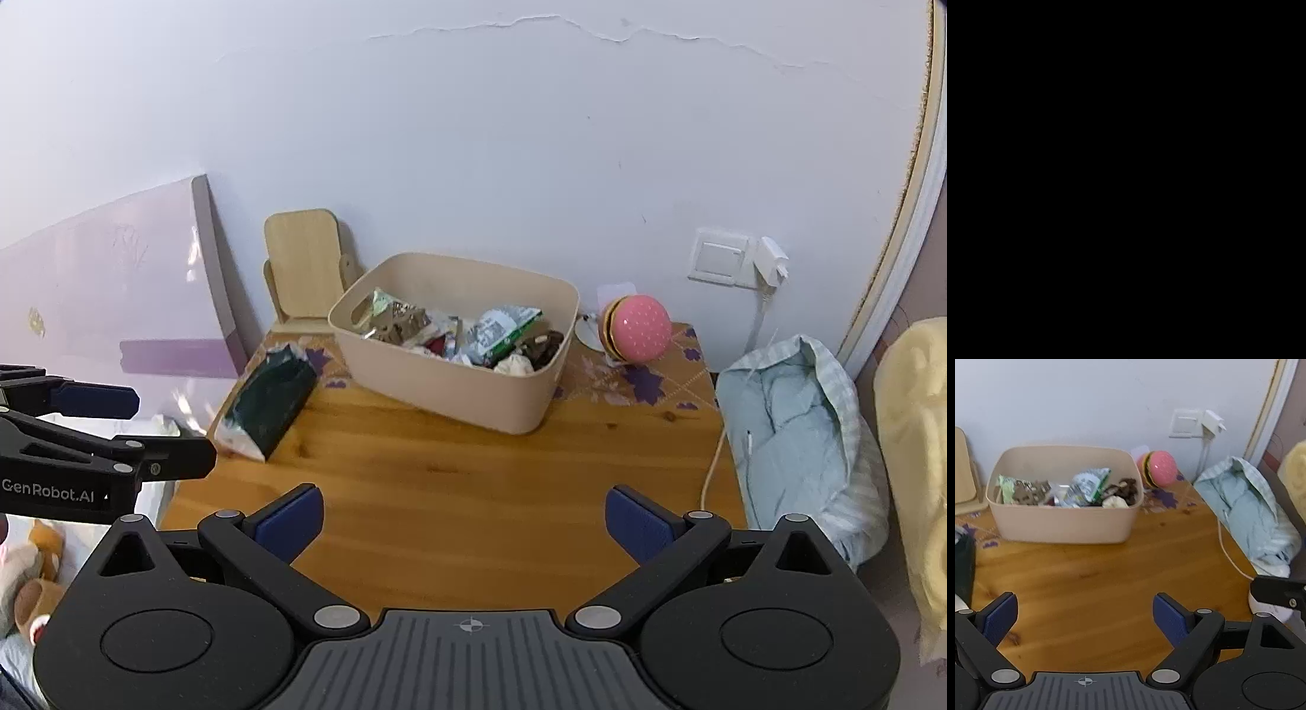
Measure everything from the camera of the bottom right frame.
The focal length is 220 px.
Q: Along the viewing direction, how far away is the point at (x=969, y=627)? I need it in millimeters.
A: 66 mm
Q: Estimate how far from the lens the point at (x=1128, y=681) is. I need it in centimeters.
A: 5.7 cm
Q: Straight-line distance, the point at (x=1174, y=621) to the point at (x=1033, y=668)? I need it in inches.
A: 12.7 in
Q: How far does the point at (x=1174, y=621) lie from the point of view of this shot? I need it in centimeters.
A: 10.6 cm
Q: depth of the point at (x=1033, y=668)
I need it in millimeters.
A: 303 mm
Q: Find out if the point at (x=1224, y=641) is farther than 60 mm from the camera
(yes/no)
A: yes
